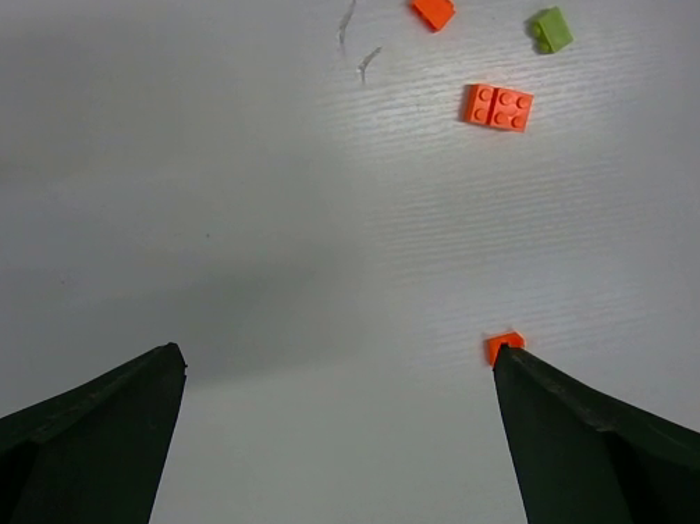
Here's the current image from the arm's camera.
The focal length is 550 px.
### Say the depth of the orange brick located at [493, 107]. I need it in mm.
Close to 231 millimeters.

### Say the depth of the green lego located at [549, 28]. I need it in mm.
Close to 226 millimeters.

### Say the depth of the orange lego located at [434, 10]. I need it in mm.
Close to 217 millimeters.

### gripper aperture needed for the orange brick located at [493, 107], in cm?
1.6 centimeters or so.

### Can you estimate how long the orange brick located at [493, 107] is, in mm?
26 millimeters, roughly.

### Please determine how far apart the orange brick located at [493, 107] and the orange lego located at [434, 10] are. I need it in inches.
I'd say 1.8 inches.

